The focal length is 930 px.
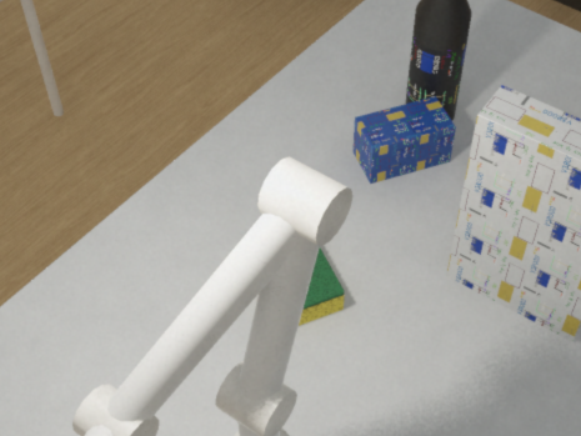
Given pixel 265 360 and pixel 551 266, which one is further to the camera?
pixel 551 266

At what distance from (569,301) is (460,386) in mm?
163

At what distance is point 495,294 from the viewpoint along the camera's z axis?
116.9 centimetres

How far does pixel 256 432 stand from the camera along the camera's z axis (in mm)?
911

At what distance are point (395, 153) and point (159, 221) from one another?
1.101 ft

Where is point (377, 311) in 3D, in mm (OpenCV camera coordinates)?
(110, 118, 1174)

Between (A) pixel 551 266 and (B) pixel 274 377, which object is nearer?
(B) pixel 274 377

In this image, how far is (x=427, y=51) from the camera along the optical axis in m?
1.270

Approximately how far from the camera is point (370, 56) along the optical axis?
4.864ft

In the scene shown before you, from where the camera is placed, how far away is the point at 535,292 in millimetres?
1120

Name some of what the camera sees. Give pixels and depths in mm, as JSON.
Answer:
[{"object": "bottle", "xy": [441, 31], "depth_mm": 1237}, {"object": "box", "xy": [544, 209], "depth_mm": 1016}]

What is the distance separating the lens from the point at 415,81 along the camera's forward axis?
132.6 centimetres

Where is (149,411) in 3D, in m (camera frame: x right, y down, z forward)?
(-0.132, 0.181, 0.874)

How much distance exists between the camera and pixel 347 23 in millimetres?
1536

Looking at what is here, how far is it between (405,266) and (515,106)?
0.306 metres

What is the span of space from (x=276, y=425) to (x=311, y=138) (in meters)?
0.553

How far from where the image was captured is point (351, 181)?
1314 millimetres
